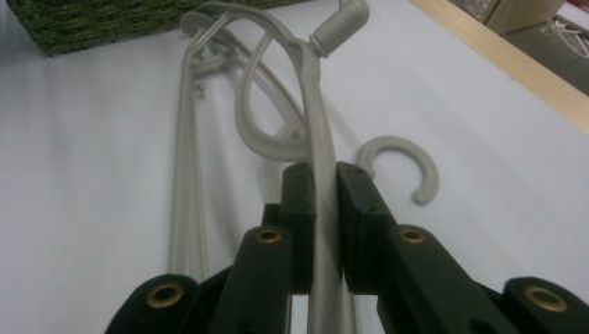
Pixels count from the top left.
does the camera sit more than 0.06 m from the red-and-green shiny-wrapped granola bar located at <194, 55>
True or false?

There isn't a red-and-green shiny-wrapped granola bar in this view.

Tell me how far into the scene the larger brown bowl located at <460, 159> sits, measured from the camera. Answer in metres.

The camera can't see the larger brown bowl from here.

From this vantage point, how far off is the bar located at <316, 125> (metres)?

0.092 m

